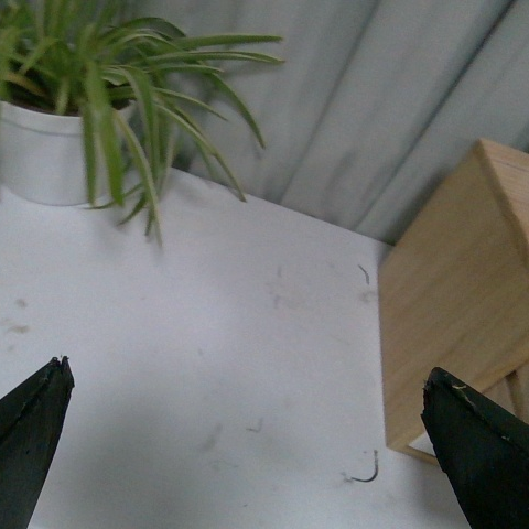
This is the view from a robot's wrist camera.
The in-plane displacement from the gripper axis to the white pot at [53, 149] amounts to 0.161 m to the left and 0.048 m down.
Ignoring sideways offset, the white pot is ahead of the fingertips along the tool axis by 0.377 m.
